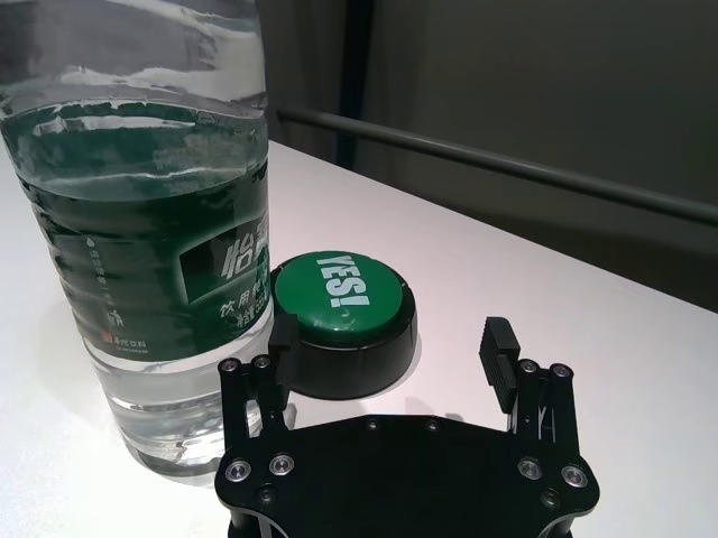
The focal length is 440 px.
The spot at pixel (524, 482) lies at roughly 9.6 cm from the camera.
From the lens, the spot at pixel (199, 469) is about 16.1 cm away.
The spot at pixel (80, 421) and the spot at pixel (136, 504) are 4.6 cm apart.
The estimated distance from the spot at pixel (61, 441) to the spot at pixel (447, 490) is 15.3 cm.
Relative to the spot at pixel (447, 490), the spot at pixel (80, 421) is further back by 8.0 cm.
From the look of it, the spot at pixel (136, 504) is 15.2 cm from the camera.
The estimated depth of the spot at pixel (61, 441) from the camera is 16.7 cm.
